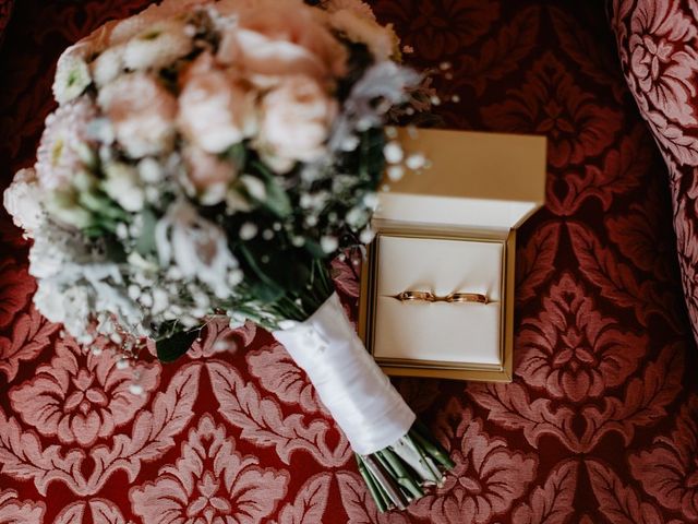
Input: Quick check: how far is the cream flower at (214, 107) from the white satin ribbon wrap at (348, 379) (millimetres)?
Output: I get 180 mm.
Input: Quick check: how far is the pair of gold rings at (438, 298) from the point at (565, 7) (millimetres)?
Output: I get 212 mm.
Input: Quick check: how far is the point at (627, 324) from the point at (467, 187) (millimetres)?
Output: I get 169 mm.
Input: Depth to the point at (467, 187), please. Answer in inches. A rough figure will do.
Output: It's about 18 in away.
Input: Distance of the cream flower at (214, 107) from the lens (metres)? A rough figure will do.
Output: It's about 0.40 m away.
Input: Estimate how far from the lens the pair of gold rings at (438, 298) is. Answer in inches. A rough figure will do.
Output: The pair of gold rings at (438, 298) sits about 22 in away.
